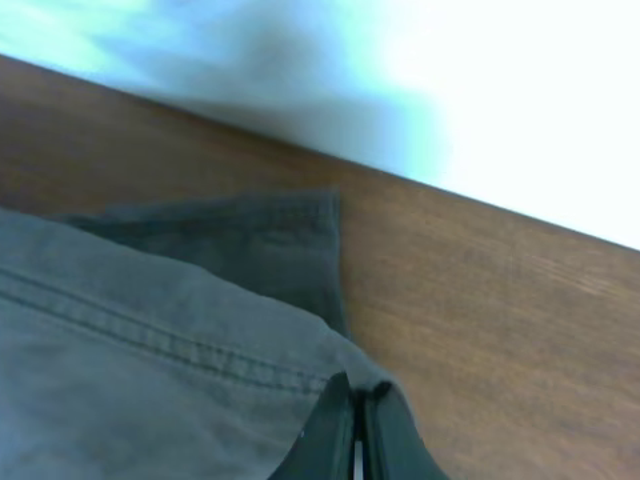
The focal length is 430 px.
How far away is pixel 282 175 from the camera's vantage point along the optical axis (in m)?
0.299

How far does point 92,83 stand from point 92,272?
16.5cm

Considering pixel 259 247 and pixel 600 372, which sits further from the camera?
pixel 259 247

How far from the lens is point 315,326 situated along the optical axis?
255mm

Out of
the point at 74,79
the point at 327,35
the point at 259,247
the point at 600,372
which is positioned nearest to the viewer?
the point at 327,35

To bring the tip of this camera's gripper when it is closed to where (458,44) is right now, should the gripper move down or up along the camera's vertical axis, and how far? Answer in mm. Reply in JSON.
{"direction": "up", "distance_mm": 112}

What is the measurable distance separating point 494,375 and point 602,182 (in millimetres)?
117

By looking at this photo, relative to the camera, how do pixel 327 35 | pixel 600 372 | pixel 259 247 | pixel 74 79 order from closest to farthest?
1. pixel 327 35
2. pixel 600 372
3. pixel 259 247
4. pixel 74 79

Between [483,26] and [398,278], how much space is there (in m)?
0.148

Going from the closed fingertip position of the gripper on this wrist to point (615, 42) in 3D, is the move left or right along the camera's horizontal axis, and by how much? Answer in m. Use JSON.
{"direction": "right", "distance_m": 0.091}

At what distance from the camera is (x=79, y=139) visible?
1.114 ft

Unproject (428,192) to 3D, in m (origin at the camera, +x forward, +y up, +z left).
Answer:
(0.277, 0.031, -0.071)

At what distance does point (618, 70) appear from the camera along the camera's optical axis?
0.145m

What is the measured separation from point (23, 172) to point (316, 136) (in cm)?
22.3

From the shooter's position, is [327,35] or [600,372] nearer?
[327,35]

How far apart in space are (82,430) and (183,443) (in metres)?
0.061

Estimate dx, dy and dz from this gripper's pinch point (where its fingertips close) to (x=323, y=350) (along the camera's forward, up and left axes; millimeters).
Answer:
(154, -28, 6)

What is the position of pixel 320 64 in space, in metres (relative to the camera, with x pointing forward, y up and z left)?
(0.216, 0.088, -0.001)

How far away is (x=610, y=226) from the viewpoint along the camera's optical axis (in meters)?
0.234

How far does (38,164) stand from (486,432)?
355mm

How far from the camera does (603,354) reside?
0.225m

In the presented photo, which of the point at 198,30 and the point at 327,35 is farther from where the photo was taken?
the point at 198,30

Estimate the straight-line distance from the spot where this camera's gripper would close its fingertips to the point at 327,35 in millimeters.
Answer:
163

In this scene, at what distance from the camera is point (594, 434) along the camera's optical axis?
0.213 metres

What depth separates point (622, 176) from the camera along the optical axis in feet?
0.634

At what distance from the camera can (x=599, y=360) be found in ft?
0.736

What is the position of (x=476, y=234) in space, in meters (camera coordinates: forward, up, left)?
(0.261, 0.004, -0.097)
